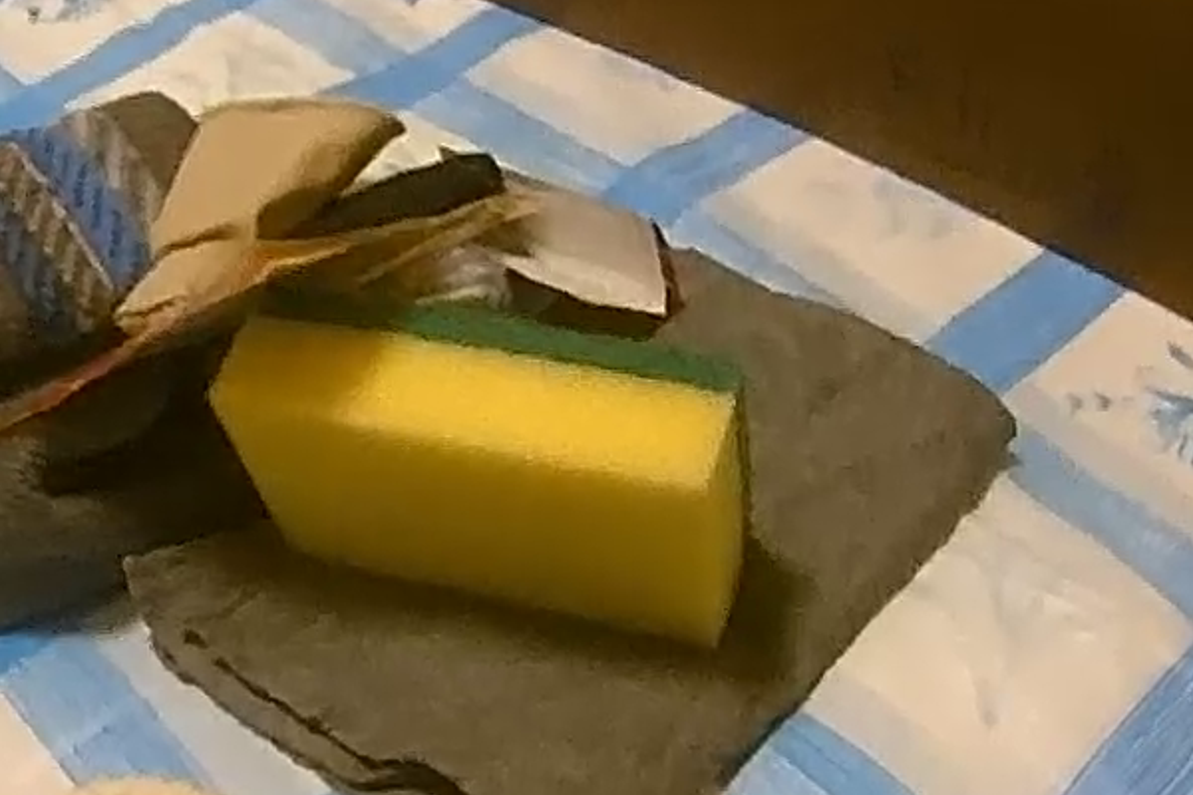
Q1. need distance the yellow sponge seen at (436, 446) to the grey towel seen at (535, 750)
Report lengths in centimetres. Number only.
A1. 7.0

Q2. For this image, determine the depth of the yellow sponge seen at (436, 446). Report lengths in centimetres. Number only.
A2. 30.8

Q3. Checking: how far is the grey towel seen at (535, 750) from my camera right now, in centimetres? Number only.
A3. 32.2

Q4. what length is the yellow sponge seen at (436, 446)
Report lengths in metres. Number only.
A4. 0.117

